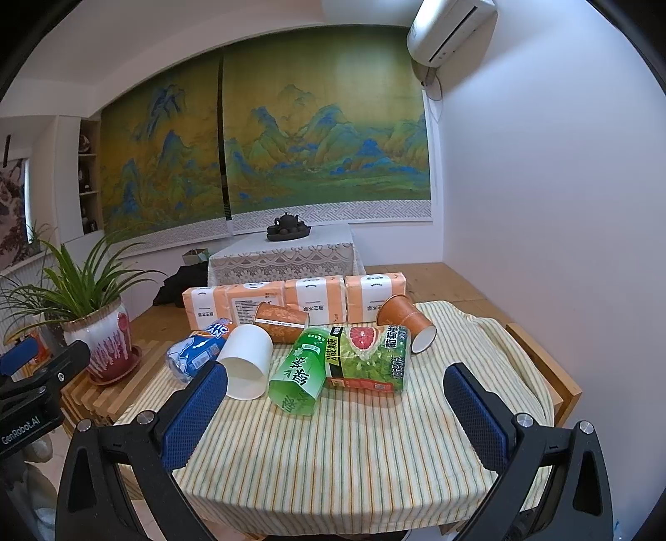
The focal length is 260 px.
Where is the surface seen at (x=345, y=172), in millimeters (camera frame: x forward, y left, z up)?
(1633, -79, 787)

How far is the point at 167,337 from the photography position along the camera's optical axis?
1072mm

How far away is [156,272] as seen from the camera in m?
1.863

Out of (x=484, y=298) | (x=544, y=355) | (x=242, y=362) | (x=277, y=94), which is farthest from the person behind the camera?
(x=277, y=94)

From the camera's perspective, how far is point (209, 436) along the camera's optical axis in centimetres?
24.5

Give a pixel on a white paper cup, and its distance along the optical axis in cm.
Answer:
(246, 363), 29.0 cm

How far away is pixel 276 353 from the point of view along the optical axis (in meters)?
0.405

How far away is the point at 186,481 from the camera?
0.587ft

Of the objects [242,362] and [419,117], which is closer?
[242,362]

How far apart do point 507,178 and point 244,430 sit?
4.207ft

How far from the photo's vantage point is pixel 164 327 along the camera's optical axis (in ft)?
3.816

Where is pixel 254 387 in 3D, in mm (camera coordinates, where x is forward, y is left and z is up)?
(307, 103, -130)

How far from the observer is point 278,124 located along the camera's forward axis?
58.92 inches

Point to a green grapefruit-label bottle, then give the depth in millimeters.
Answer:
(368,360), 280 millimeters

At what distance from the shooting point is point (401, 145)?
1547 mm

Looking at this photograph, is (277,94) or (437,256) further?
(437,256)

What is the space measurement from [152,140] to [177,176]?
1.526 feet

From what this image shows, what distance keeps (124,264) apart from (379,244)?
2332 millimetres

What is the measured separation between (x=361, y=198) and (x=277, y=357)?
4.996 feet
